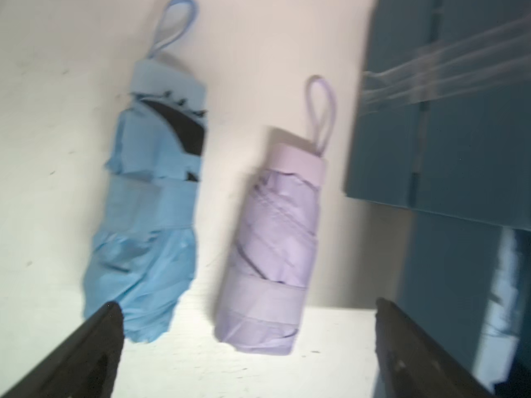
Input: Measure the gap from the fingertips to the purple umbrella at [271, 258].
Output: 5.0 inches
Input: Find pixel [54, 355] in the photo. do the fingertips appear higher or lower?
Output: higher
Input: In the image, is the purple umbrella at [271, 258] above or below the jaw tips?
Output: above
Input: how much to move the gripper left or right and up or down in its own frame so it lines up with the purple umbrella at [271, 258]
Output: 0.5 inches right; 3.1 inches down
